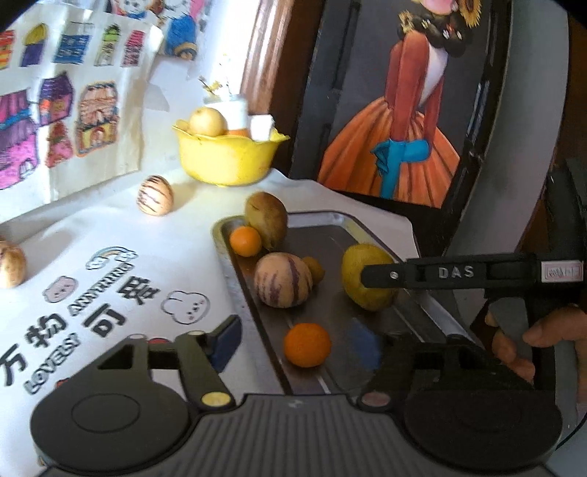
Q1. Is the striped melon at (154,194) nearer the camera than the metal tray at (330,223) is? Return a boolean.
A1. true

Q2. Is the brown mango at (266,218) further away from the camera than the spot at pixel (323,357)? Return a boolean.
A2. true

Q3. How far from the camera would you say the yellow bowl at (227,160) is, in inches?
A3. 16.1 inches

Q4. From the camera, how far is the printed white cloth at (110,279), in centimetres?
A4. 21.7 centimetres

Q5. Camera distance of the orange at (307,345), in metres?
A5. 0.180 metres

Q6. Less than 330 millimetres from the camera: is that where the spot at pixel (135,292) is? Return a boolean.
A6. true

